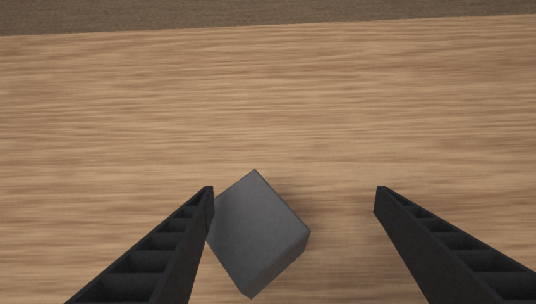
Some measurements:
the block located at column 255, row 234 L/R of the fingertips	left
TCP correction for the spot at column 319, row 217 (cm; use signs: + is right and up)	[+2.5, -4.4]
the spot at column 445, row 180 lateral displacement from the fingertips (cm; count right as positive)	+12.8
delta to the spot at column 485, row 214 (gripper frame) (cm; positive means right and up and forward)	[+14.7, -4.0, +4.7]
